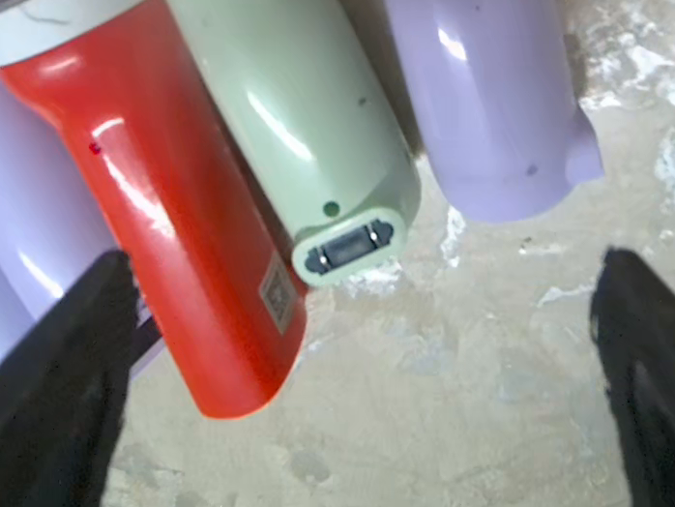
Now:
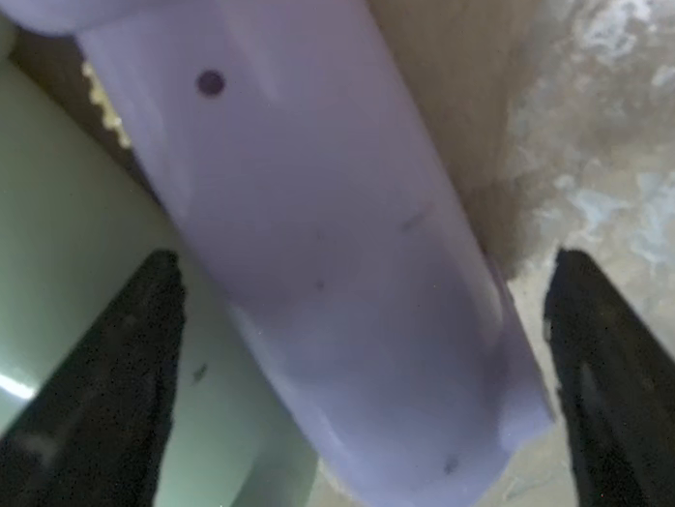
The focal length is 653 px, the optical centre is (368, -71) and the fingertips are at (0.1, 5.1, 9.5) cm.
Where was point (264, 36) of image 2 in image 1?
out of view
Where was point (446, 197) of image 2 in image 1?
out of view
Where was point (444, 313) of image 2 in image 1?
[546, 68]
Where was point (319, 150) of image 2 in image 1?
out of view
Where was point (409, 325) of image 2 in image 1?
[523, 63]
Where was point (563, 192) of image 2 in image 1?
[624, 47]
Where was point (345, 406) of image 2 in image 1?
[478, 95]
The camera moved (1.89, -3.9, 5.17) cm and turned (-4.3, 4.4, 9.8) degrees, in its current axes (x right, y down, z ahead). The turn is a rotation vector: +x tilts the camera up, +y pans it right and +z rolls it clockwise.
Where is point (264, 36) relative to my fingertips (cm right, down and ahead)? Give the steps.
In image 1: out of view, so can't triangulate
Depth: about 8.0 cm
Right of the camera = (x - centre x) * depth / focal length = (264 - 368) * 8.0 / 653 = -1.3 cm
Down from the camera = (y - centre y) * depth / focal length = (36 - (-71)) * 8.0 / 653 = 1.3 cm
From the fingertips = (right, down, depth) - fingertips = (-1.3, 1.3, 8.0) - (0.1, 5.1, 9.5) = (-1.4, -3.8, -1.5) cm
Between the fingers? no
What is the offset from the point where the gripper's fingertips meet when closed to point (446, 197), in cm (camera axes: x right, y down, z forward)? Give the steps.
In image 1: out of view, so can't triangulate
Depth: about 9.4 cm
Right of the camera: about 1.1 cm
Down from the camera: about 3.6 cm
From the fingertips = (right, down, depth) - fingertips = (1.1, 3.6, 9.4) - (0.1, 5.1, 9.5) = (1.0, -1.5, -0.1) cm
Between the fingers? maybe
